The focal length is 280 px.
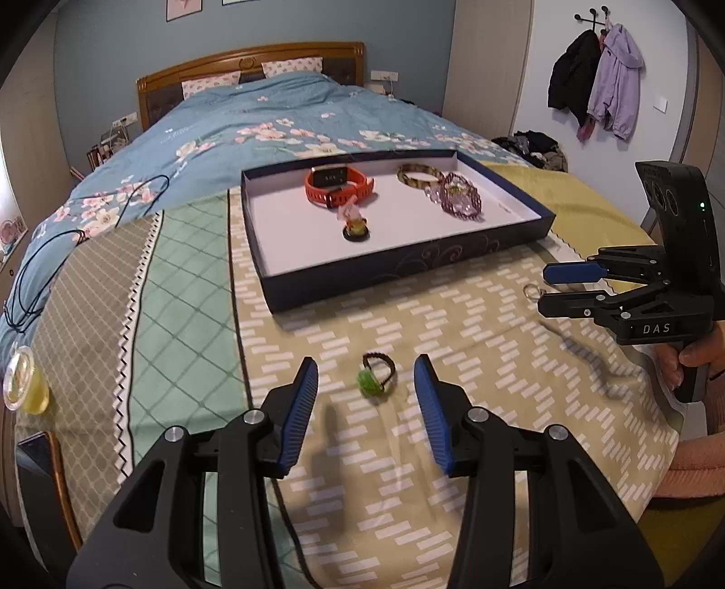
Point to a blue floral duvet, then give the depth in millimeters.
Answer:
[254, 122], 704 millimeters

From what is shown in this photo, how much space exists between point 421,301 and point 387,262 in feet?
0.12

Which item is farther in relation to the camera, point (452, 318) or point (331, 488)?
point (452, 318)

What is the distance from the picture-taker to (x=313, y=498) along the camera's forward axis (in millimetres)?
101

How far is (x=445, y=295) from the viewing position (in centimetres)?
19.6

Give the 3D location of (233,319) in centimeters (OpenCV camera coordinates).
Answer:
(-8.7, 1.8, 16.9)

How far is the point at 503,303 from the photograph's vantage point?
0.638ft

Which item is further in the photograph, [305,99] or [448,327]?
[305,99]

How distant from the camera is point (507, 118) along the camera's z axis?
1617 mm

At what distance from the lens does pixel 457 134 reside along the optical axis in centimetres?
89.9

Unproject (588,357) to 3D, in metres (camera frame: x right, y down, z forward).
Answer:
(0.173, 0.050, 0.160)

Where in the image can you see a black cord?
[79, 232]

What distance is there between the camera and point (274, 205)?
0.27 meters

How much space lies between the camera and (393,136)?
2.678 feet

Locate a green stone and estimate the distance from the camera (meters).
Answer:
(377, 374), 0.151 meters

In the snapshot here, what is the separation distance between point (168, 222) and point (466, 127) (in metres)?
2.55

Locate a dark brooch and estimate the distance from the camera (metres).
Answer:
(356, 229), 0.228 metres

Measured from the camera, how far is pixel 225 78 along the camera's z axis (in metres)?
1.32

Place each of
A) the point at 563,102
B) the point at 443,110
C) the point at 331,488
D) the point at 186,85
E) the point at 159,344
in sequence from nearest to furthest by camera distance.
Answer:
the point at 331,488 → the point at 159,344 → the point at 563,102 → the point at 186,85 → the point at 443,110

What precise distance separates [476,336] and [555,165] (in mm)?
1759

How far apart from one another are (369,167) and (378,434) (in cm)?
30.0

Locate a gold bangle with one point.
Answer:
(418, 174)

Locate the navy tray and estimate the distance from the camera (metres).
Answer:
(408, 265), 0.196 metres
